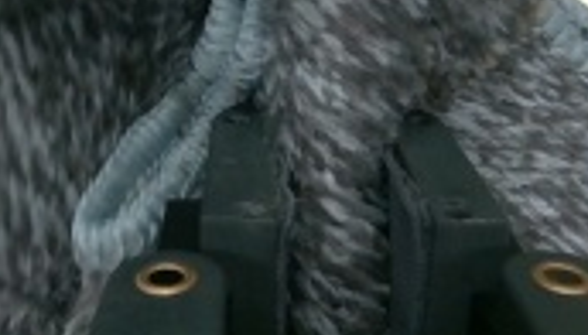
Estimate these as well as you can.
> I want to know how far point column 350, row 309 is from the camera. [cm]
Approx. 8.7 cm
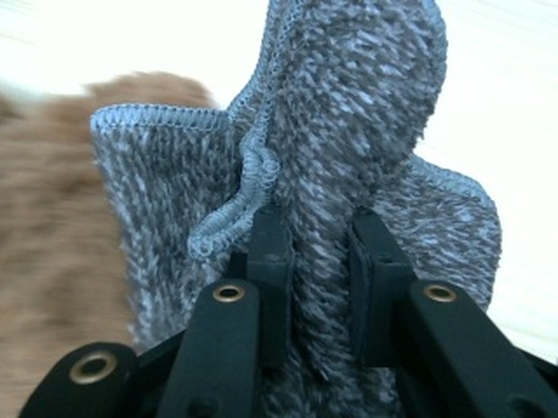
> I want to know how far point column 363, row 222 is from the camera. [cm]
Approx. 9.0 cm
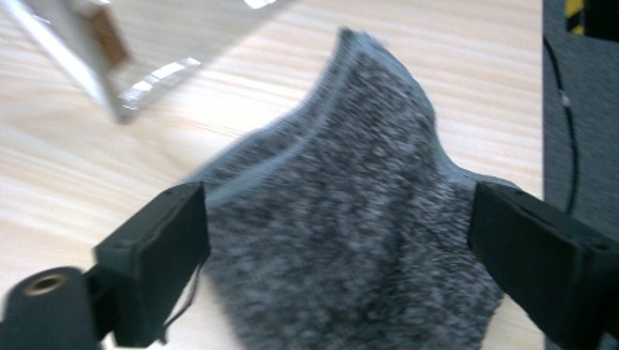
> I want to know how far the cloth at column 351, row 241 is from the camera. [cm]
Approx. 13.5 cm
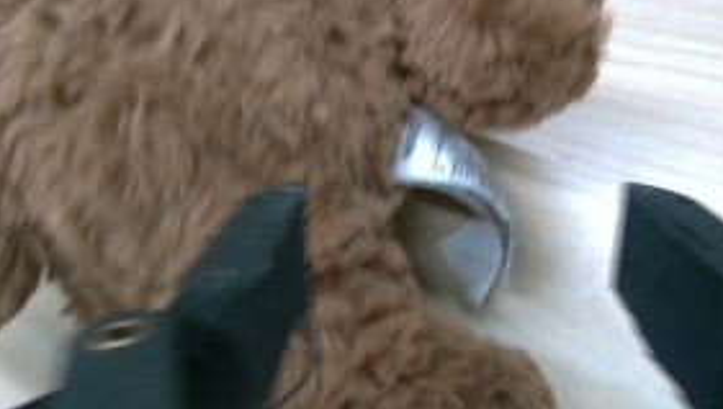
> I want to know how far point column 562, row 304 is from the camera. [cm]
Approx. 19.0 cm
